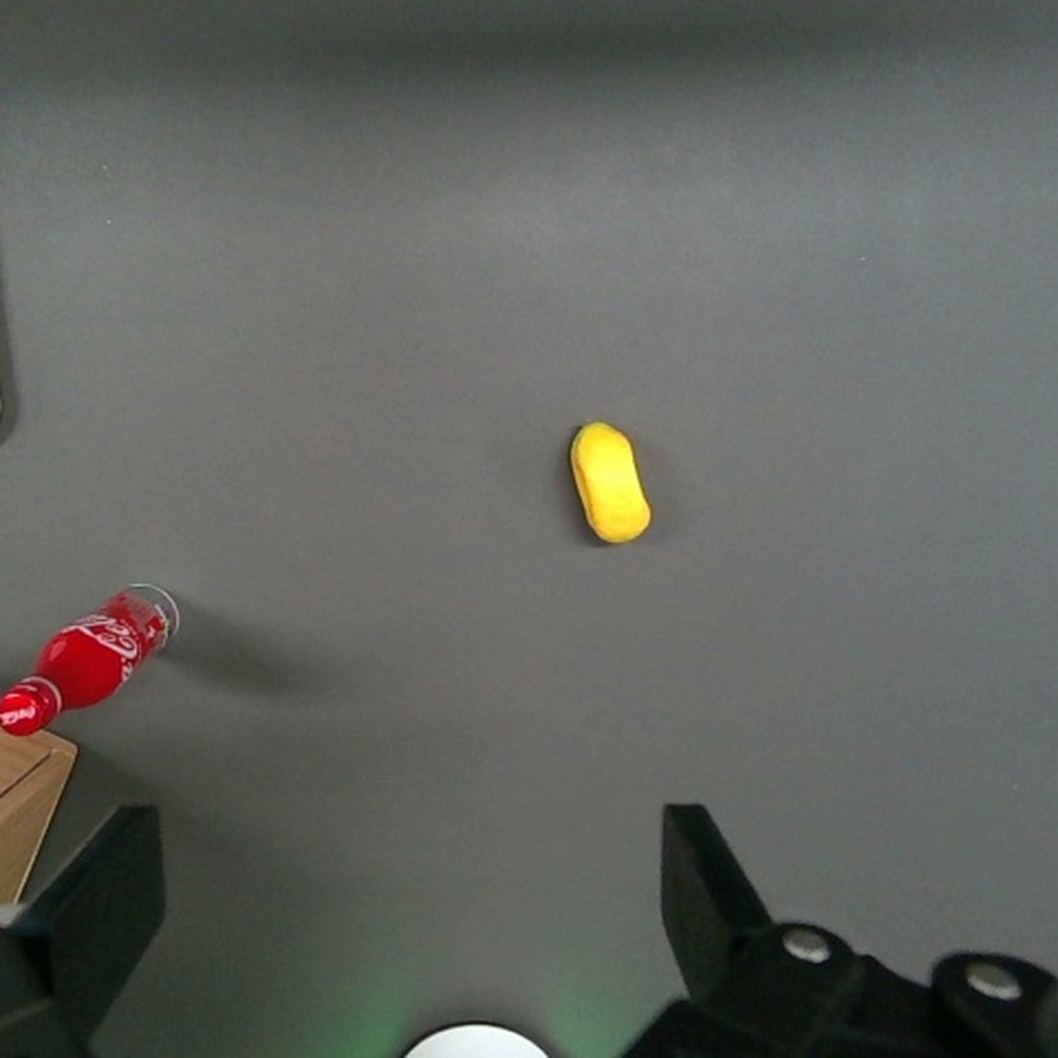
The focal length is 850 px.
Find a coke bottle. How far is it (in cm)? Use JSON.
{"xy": [89, 660], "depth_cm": 52.8}
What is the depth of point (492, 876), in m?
0.690
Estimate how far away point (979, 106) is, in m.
0.581
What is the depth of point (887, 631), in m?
0.652
